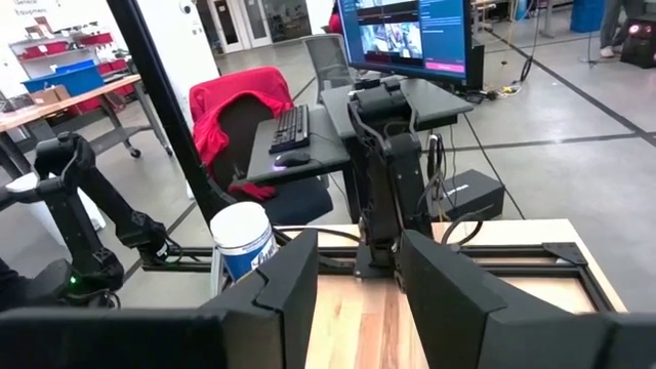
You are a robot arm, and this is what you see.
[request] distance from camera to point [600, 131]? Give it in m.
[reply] 2.67 m
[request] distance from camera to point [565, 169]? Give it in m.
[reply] 2.34 m
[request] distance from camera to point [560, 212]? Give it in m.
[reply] 1.99 m
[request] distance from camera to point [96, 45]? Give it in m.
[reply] 4.73 m
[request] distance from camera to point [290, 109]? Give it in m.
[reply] 1.59 m
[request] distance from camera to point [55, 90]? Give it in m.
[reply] 2.81 m
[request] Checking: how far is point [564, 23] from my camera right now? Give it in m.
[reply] 5.46 m
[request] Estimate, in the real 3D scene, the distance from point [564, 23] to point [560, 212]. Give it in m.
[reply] 5.15 m
